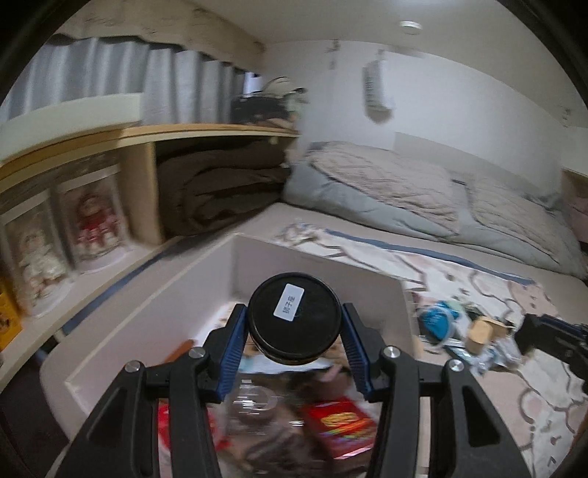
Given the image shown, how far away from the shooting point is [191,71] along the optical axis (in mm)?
651

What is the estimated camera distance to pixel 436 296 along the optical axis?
1.455 feet

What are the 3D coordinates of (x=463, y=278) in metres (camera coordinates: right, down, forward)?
(0.469, 0.072, 0.485)

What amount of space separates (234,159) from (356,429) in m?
0.622

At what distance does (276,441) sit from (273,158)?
0.810 meters

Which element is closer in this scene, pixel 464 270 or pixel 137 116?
pixel 137 116

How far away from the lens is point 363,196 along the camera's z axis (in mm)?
831

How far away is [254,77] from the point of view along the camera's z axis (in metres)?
1.087

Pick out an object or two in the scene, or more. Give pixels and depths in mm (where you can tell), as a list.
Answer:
- red packet (339, 426): 155 mm
- open white box (315, 272)
- round black jar (294, 318): 108 mm

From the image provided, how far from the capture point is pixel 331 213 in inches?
34.36

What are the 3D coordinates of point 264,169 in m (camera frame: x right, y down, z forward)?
(-0.092, -0.285, 0.736)

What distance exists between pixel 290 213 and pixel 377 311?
58.2 centimetres

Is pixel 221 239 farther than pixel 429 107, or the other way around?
pixel 429 107

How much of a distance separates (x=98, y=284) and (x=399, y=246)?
2.518 feet

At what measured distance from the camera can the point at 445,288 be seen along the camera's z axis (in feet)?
1.527

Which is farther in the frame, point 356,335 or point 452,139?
point 452,139

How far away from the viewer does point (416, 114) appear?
0.935 meters

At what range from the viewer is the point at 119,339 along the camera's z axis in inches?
5.73
